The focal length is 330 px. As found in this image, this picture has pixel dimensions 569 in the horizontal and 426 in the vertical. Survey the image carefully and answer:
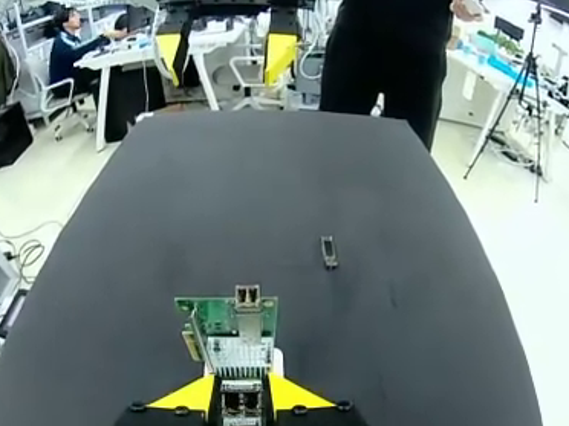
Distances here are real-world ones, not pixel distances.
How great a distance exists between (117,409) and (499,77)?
2.774 metres

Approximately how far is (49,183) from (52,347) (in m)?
2.157

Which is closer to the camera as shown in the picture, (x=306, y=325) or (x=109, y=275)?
(x=306, y=325)

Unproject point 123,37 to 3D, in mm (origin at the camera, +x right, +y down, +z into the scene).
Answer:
(-1161, -1403, 1986)

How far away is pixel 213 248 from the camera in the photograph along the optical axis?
16.60 inches

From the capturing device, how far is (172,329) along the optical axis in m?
0.326

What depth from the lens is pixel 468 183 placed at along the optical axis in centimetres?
203.7

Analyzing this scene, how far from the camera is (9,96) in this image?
2276 mm

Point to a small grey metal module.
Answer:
[240, 417]

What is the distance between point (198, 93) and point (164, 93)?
2.120 feet

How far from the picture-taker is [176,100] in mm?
2705

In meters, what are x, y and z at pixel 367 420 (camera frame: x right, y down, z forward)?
(0.085, 0.193, 0.254)

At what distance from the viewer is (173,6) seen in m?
0.229

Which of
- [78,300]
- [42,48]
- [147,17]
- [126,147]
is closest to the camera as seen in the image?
[78,300]

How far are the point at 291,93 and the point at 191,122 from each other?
1.940 meters

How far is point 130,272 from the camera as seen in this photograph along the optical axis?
0.384m

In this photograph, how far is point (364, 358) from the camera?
0.307 m

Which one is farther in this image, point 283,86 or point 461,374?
point 283,86
